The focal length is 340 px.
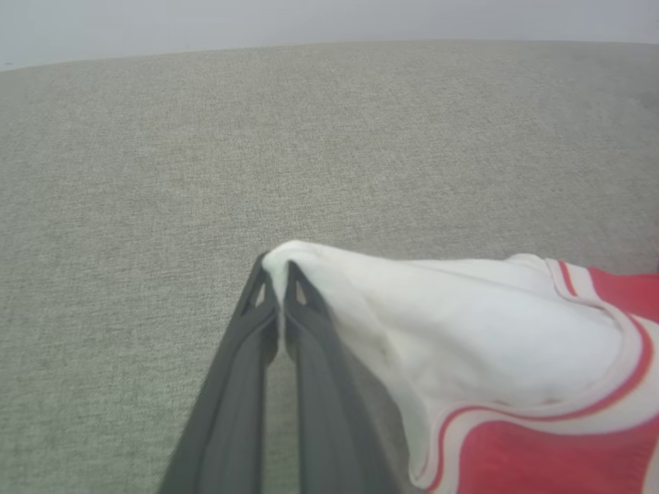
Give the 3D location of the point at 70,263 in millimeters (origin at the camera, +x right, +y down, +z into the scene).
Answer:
(-130, 8, 156)

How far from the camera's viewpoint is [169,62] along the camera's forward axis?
298 mm

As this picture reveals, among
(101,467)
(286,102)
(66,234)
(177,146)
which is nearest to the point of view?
(101,467)

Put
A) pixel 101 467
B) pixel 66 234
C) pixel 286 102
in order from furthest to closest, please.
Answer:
1. pixel 286 102
2. pixel 66 234
3. pixel 101 467

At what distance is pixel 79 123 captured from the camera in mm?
227

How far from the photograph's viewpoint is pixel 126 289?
151mm

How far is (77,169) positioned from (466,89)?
0.299 meters

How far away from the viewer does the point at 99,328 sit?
139mm

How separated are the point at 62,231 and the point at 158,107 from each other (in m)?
0.127

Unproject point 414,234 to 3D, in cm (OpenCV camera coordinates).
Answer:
(4.5, -0.7, 18.5)

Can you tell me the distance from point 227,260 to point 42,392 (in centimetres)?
9.3

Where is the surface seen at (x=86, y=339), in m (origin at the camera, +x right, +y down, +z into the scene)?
(-0.105, 0.040, 0.136)

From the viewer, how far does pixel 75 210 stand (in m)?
0.176

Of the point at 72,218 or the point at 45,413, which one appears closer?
the point at 45,413

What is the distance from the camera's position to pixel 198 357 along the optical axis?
0.138 meters

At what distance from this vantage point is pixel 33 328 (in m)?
0.136

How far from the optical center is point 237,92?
264 millimetres

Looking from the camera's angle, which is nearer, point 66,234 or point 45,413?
point 45,413

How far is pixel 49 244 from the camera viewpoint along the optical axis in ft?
0.530

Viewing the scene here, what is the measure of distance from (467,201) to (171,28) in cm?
50.5

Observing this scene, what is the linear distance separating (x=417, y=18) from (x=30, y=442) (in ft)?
2.143

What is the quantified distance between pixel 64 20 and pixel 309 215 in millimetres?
532

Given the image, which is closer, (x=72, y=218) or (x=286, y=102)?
(x=72, y=218)
